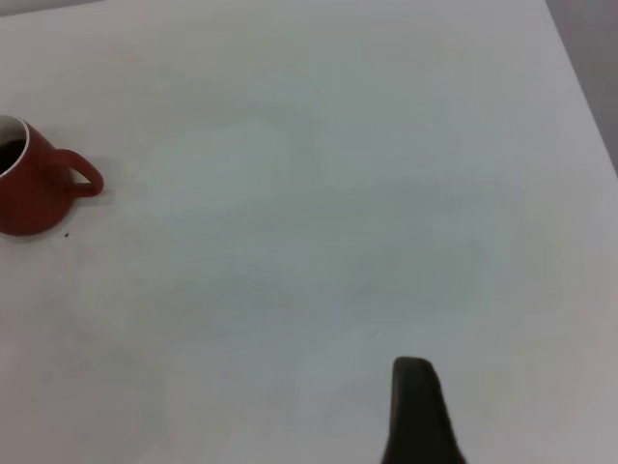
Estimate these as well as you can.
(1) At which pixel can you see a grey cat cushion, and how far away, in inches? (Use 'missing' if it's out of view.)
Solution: missing
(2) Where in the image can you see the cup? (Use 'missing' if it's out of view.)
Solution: (34, 188)
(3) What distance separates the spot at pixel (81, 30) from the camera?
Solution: about 27.0 inches
